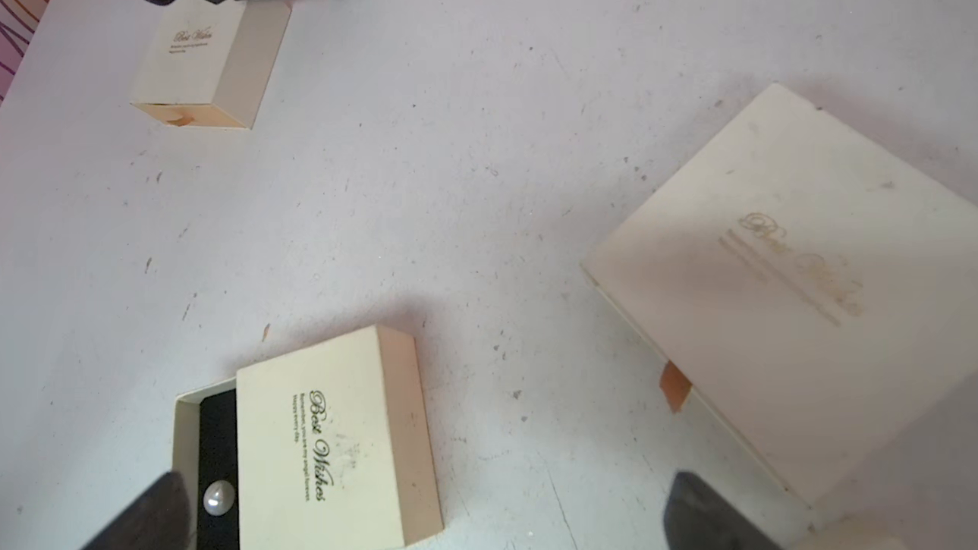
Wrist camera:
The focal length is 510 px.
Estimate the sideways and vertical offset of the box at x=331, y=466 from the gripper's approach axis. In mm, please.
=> 41 to the left / 97 down
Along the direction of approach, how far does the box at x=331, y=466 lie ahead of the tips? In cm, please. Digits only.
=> 8.4
